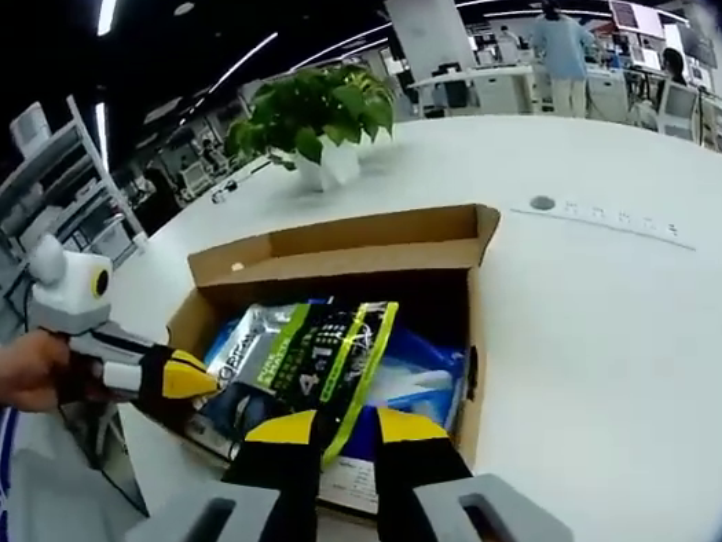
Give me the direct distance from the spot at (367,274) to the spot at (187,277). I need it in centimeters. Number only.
54.5
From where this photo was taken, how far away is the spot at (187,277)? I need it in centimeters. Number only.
57.8
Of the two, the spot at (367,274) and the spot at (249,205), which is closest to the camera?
spot at (367,274)
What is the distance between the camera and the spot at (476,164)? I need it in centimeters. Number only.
50.3
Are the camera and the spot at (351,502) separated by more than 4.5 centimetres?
yes
